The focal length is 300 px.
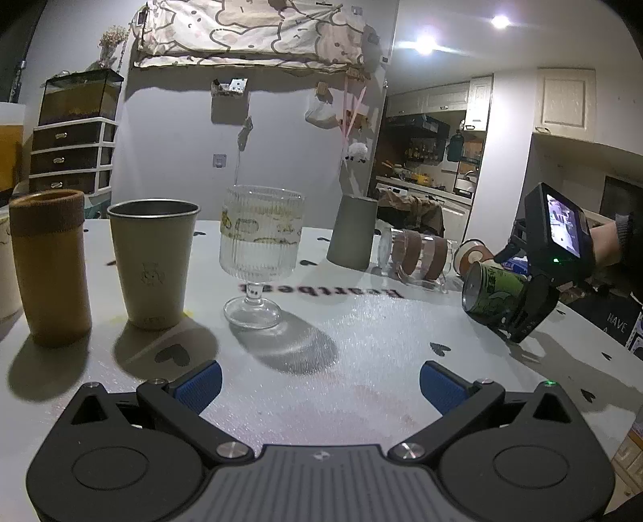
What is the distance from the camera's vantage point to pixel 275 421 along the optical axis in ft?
0.575

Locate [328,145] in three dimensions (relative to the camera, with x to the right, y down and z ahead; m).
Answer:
(0.035, -0.631, 1.171)

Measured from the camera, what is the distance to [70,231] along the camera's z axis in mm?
164

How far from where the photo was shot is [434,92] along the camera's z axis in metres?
2.268

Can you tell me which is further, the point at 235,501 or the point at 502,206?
the point at 502,206

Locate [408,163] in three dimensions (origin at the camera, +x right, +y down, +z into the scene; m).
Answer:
(1.072, -1.588, 3.330)

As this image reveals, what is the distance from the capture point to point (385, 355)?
266 millimetres

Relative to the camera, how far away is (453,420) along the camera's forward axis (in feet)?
0.231

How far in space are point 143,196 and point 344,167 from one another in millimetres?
868

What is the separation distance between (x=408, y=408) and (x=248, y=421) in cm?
11.5

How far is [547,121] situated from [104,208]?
233.7 centimetres

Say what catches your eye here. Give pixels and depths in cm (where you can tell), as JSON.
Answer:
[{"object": "brown sleeved tumbler", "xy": [50, 267]}, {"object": "white bench", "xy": [362, 321], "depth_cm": 32.0}, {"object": "steel cup", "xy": [151, 263], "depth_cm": 20.2}, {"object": "green printed cup", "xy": [492, 295], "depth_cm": 35.4}, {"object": "ribbed stemmed glass", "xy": [259, 253]}]

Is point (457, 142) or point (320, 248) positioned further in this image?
point (457, 142)

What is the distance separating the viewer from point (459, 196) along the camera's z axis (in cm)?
208.6

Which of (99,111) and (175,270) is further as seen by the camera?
(99,111)

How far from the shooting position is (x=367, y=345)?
0.912 feet

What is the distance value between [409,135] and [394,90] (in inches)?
23.69

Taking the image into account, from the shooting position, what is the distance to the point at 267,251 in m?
0.238
